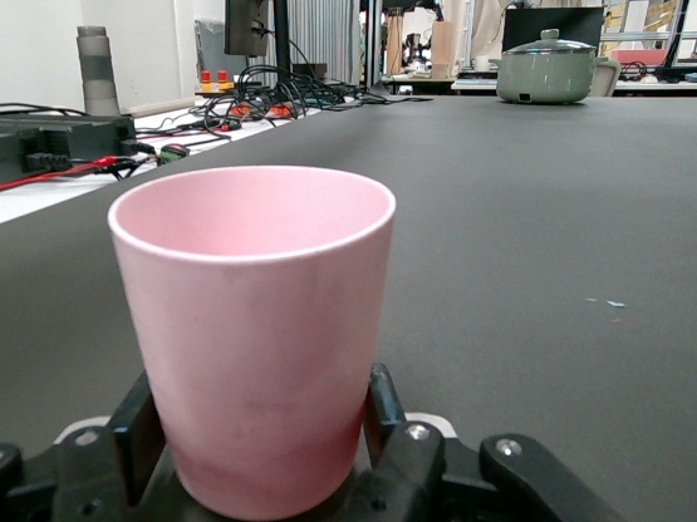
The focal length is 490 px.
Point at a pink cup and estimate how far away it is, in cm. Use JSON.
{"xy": [251, 265], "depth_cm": 9.4}
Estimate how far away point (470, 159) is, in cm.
60.1
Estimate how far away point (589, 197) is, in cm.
43.0
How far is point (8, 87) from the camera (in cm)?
227.7
